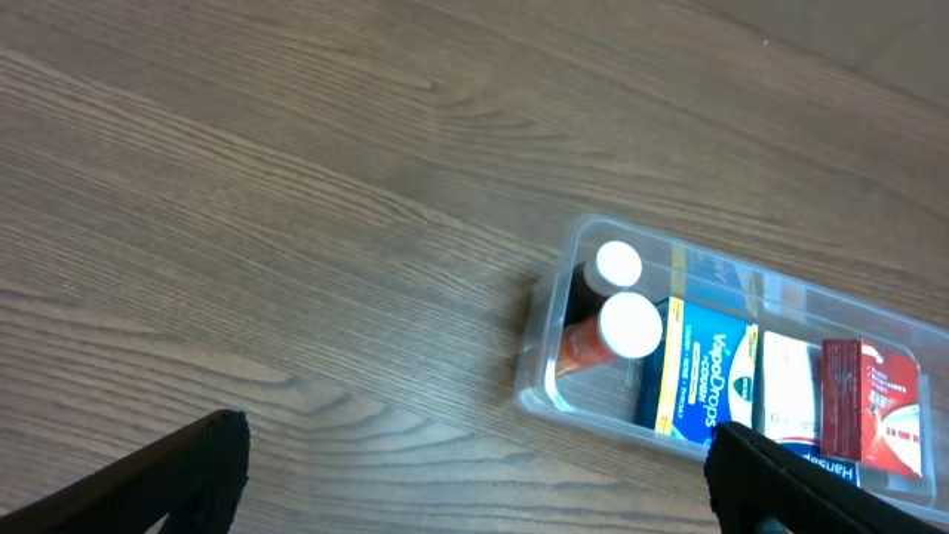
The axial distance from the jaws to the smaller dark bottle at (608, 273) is 7 in.
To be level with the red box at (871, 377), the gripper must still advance 8 in.
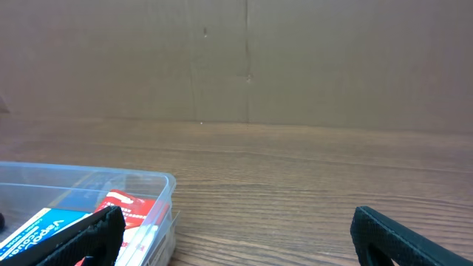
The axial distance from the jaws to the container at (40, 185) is 7 in.
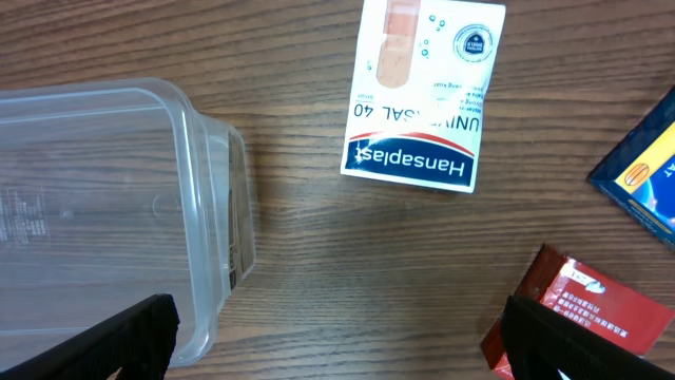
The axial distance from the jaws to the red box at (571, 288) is 4 in.
